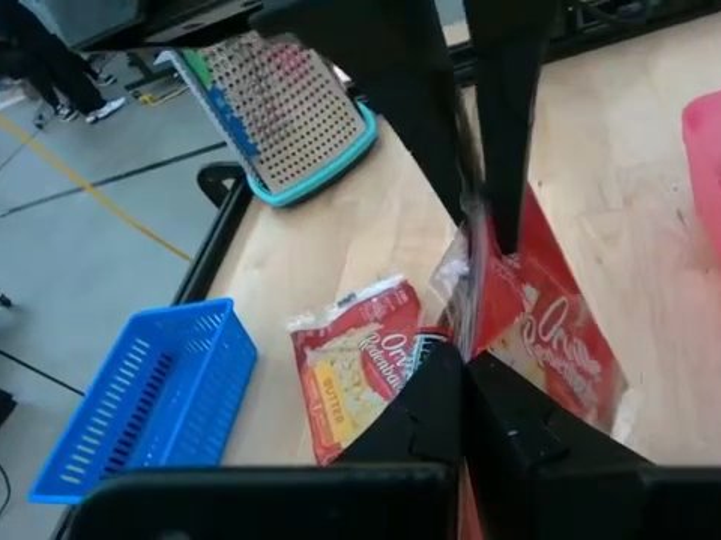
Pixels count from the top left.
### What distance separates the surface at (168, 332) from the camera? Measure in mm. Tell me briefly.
The depth is 430 millimetres.

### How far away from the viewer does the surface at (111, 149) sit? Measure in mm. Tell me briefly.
It's about 3689 millimetres away.

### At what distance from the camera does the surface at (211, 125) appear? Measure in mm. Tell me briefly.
3217 millimetres from the camera.

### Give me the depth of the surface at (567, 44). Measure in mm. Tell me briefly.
It's about 486 millimetres away.

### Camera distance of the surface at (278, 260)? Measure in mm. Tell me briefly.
Maybe 492 millimetres.

